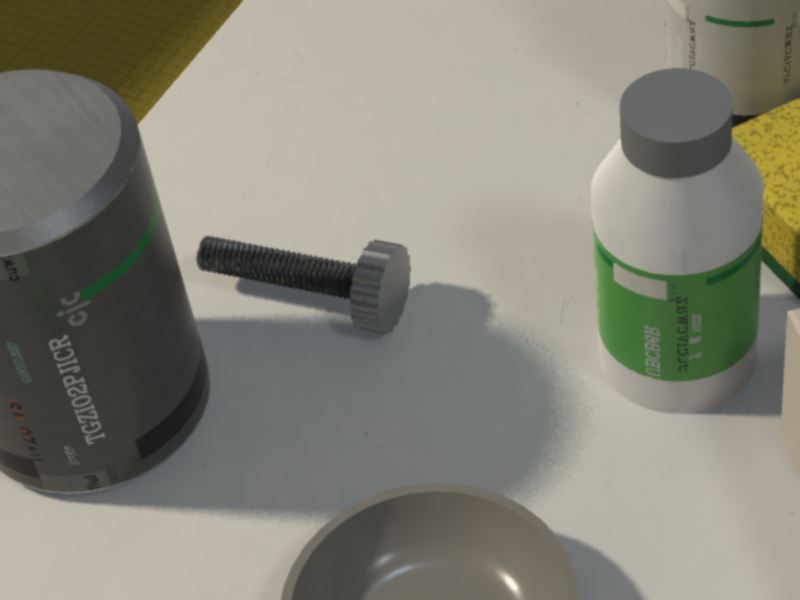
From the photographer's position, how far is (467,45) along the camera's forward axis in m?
0.680

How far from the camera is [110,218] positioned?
19.30 inches

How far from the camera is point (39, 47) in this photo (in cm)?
185.0

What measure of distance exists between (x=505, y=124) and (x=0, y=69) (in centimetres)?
127.3

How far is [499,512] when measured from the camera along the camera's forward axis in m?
0.514

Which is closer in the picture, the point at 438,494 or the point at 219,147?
the point at 438,494

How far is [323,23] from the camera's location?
27.52 inches

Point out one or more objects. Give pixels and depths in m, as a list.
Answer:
- bottle (677,247): 0.501 m

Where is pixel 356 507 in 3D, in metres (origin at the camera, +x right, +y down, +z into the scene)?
(-0.012, 0.058, 0.518)

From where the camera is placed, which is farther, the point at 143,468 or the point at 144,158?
the point at 143,468

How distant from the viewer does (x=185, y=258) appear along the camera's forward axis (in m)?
0.621

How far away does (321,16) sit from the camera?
702 millimetres

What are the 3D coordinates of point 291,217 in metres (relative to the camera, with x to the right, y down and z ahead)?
(-0.037, -0.028, 0.629)

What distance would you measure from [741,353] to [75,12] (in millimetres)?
1442

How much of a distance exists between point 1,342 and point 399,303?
0.138 meters

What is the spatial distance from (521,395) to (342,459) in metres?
0.058

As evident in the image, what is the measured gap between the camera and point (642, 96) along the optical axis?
1.634 ft
